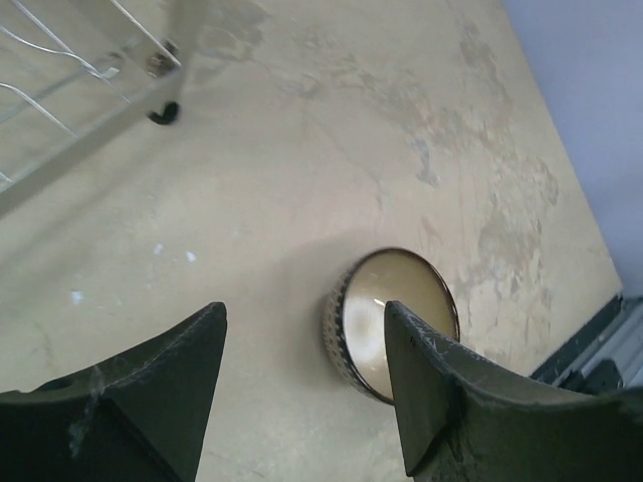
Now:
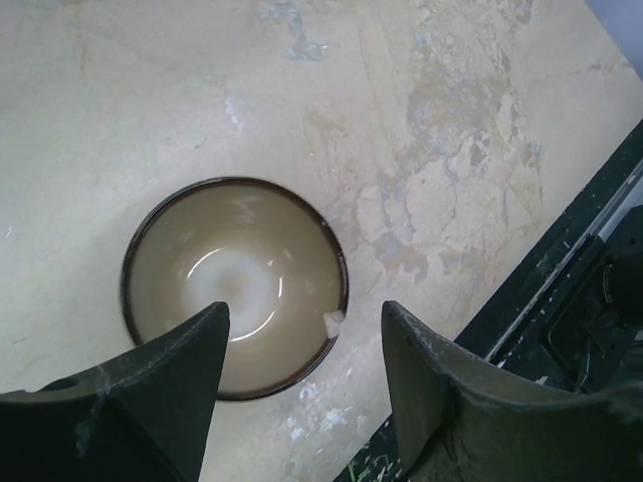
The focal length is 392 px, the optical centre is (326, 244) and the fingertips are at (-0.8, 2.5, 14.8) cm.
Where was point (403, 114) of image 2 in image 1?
[476, 241]
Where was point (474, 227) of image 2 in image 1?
[506, 337]
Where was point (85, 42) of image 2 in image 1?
[307, 124]
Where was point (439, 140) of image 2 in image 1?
[494, 266]
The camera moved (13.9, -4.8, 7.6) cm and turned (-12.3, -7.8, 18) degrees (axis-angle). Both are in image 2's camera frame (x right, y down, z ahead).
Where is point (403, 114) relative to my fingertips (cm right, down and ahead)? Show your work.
In image 1: (476, 241)
Lens distortion: small
Without the rotation = (476, 241) rotated by (12.3, 7.8, -18) degrees = (524, 93)
Shift in x = 524 - 403 = 121 px
Pixels from centre = 524 - 326 = 198 px
Depth = (focal length × move right - pixels from centre × move ahead) / shift = (392 × 13.9 - 198 × 7.6) / 121 = (5448.8 - 1504.8) / 121 = 3944 / 121 = 32.6 cm
Right of the camera = (x - centre x) × depth / focal length = (403 - 326) × 32.6 / 392 = 6.4 cm
Down from the camera = (y - centre y) × depth / focal length = (114 - 244) × 32.6 / 392 = -10.8 cm
From the fingertips = (right, down, depth) - fingertips = (6.4, -10.8, 32.6) - (-0.8, 2.5, 14.8) = (7.2, -13.3, 17.8) cm
Between the fingers? no
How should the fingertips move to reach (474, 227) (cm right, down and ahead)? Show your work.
In image 1: (506, 337)
Lens distortion: small
Without the rotation = (506, 337) rotated by (12.3, 7.8, -18) degrees = (580, 184)
Shift in x = 580 - 474 = 106 px
Pixels from centre = 580 - 326 = 254 px
Depth = (focal length × move right - pixels from centre × move ahead) / shift = (392 × 13.9 - 254 × 7.6) / 106 = (5448.8 - 1930.4) / 106 = 3518.4 / 106 = 33.2 cm
Right of the camera = (x - centre x) × depth / focal length = (474 - 326) × 33.2 / 392 = 12.5 cm
Down from the camera = (y - centre y) × depth / focal length = (227 - 244) × 33.2 / 392 = -1.4 cm
From the fingertips = (right, down, depth) - fingertips = (12.5, -1.4, 33.2) - (-0.8, 2.5, 14.8) = (13.3, -3.9, 18.4) cm
Between the fingers? no
